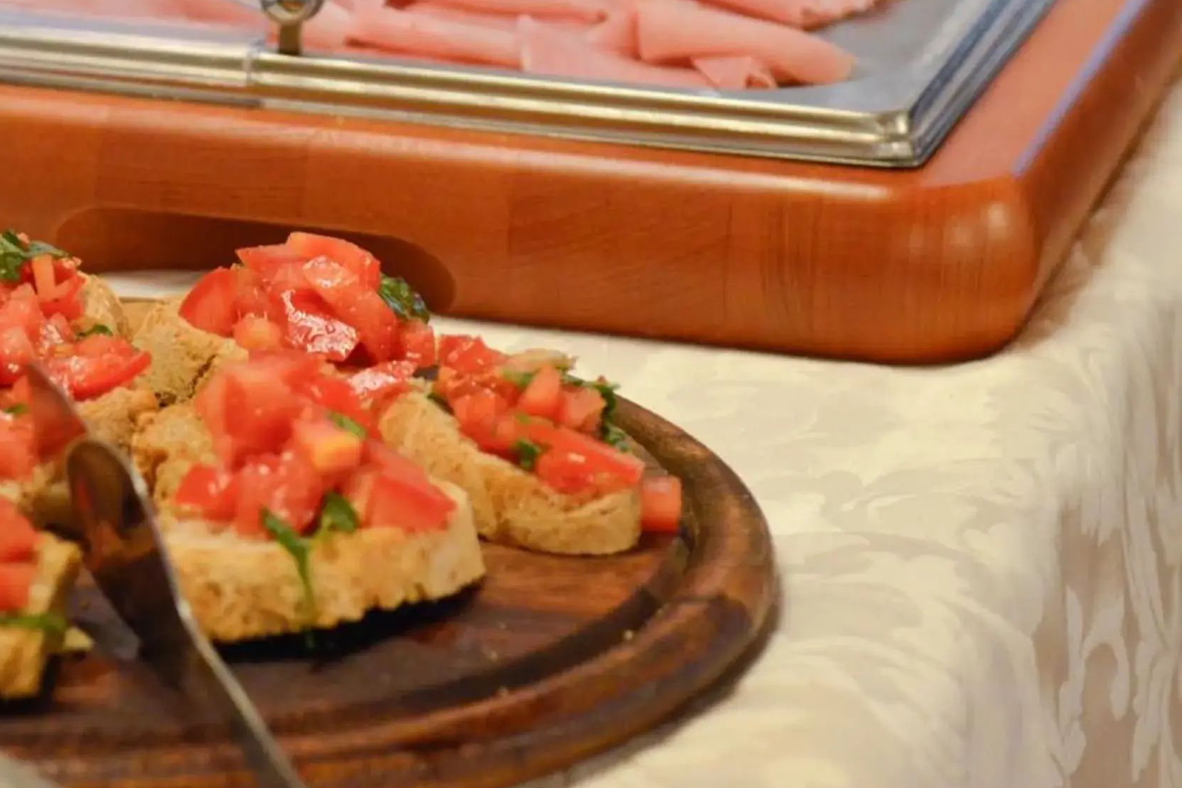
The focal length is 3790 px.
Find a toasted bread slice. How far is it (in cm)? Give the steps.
Position in the image: (336, 575)
Edges: (179, 583), (480, 558)
Size in pixels = sqrt((480 - 179)**2 + (583 - 558)**2) = 302 px
Actual size ~ 6.8 cm
Distance from the camera = focal length * actual size / size in pixels = 3790 * 6.8 / 302 = 85.3 cm
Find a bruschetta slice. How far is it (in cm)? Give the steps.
Position in the image: (302, 505)
Edges: (141, 433), (475, 581)
Size in pixels = sqrt((475 - 141)**2 + (581 - 433)**2) = 365 px
Actual size ~ 8.4 cm
Distance from the camera = focal length * actual size / size in pixels = 3790 * 8.4 / 365 = 87.2 cm
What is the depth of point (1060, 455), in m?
1.000
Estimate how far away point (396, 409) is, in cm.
93.4
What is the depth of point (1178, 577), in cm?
110.1
